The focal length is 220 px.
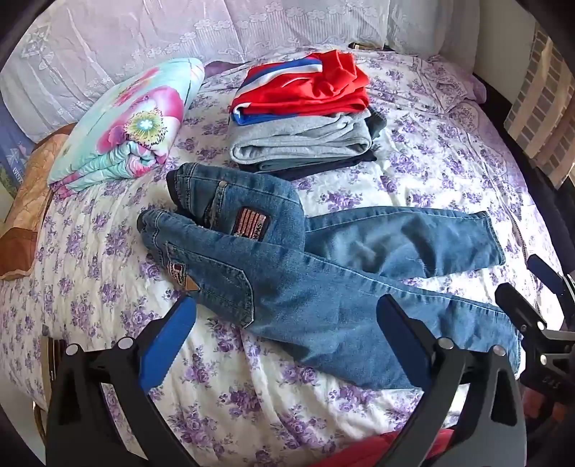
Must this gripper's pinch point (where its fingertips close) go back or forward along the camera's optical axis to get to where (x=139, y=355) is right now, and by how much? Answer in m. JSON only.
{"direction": "back", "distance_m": 0.070}

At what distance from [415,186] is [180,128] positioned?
21.51 inches

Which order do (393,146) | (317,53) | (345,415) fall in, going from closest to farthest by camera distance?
1. (345,415)
2. (317,53)
3. (393,146)

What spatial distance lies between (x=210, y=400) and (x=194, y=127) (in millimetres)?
548

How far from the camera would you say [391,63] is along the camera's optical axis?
1.540ft

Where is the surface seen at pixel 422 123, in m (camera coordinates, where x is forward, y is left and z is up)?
(0.461, -0.375, 0.308)

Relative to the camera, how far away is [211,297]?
24.7 cm

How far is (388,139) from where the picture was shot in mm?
422

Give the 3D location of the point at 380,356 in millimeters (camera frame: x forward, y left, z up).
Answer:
(218, -115, -144)

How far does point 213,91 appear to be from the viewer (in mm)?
532

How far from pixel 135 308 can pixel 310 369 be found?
25.7 cm

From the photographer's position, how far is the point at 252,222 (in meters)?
0.232

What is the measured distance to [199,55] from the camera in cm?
50.1

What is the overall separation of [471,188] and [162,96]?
741mm

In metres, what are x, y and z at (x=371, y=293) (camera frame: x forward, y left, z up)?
(0.240, -0.102, -0.067)

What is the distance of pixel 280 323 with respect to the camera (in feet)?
0.705

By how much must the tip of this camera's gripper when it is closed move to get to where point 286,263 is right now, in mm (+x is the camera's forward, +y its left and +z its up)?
(81, -2, 8)

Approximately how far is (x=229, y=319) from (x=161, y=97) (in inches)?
19.43

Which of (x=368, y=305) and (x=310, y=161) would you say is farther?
(x=310, y=161)

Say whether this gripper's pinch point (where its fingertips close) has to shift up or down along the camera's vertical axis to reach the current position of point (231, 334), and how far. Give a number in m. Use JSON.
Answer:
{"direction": "down", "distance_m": 0.088}

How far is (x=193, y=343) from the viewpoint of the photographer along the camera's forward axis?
0.244 m

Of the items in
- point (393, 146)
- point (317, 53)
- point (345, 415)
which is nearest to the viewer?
point (345, 415)

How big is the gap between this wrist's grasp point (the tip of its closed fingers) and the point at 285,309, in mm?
94

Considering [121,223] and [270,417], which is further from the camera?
[121,223]

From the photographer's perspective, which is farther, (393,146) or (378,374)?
(393,146)

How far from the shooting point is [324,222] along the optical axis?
306 millimetres

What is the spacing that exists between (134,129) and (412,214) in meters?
0.523
